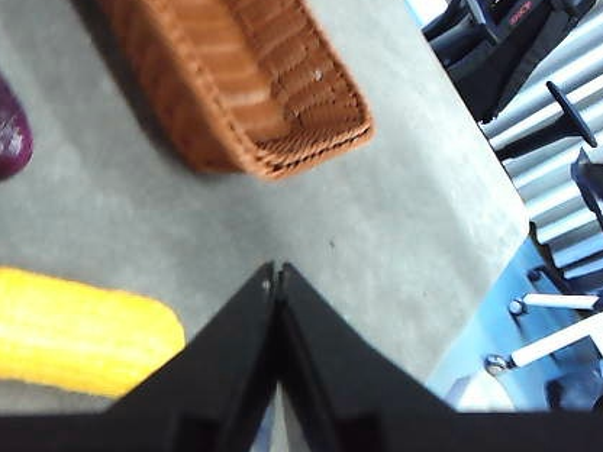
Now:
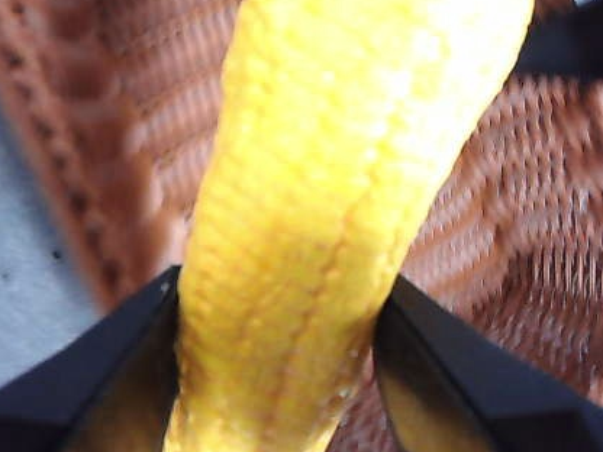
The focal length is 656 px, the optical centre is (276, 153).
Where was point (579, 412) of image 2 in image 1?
on the gripper
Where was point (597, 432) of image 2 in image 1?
on the gripper
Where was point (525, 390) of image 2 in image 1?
on the gripper
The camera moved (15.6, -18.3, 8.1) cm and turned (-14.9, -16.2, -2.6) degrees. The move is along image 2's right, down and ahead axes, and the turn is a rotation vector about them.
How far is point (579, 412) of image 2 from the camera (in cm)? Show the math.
In image 1: it moves with the camera, so can't triangulate
Estimated depth: about 6.6 cm
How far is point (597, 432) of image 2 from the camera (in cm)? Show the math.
In image 1: it moves with the camera, so can't triangulate
Estimated depth: about 6.2 cm
